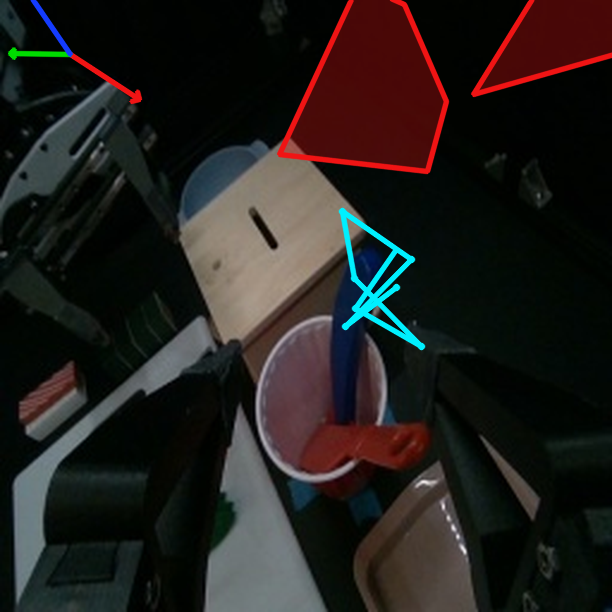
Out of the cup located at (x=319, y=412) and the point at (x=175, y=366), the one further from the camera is the point at (x=175, y=366).
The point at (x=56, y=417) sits 48.0 centimetres from the camera.
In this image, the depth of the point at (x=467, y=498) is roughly 10.6 centimetres.
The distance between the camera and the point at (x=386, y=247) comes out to 45.6 centimetres.
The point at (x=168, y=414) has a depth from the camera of 9.0 centimetres.
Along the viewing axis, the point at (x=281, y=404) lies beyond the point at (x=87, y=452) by 20.7 centimetres.
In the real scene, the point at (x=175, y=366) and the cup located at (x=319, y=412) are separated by 23.2 centimetres, point to point.
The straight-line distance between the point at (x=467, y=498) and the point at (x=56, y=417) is 52.9 centimetres.
